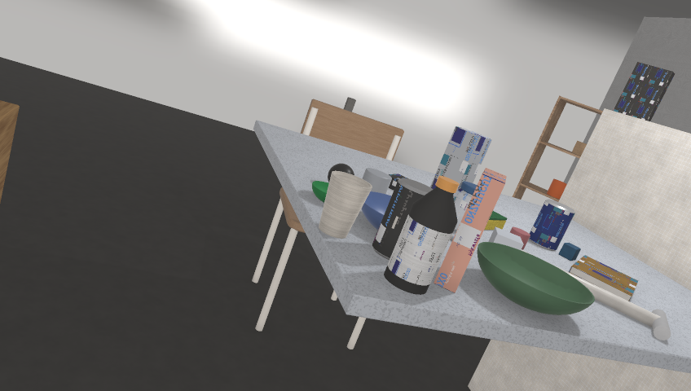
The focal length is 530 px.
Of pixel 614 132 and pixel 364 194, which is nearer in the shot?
pixel 364 194

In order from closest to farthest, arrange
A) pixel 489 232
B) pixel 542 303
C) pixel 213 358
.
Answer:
pixel 542 303 → pixel 489 232 → pixel 213 358

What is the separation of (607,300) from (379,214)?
0.488 metres

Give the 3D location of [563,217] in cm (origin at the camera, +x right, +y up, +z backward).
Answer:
(52.1, -5.4, -127.2)

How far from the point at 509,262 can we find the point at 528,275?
3.9 cm

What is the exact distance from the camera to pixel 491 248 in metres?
0.952

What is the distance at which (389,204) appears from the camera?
83.3cm

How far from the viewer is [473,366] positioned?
7.729 feet

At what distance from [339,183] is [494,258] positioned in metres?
0.334

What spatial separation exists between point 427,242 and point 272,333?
4.751 ft

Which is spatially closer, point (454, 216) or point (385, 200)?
point (454, 216)

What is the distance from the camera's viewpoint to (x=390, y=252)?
2.712 ft

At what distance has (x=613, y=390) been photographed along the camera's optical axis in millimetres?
1586

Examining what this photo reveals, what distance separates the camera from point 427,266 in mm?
731

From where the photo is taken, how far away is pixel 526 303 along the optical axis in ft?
2.667

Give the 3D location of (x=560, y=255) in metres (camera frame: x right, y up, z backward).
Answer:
(0.520, -0.145, -1.290)

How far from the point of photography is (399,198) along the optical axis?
814 mm
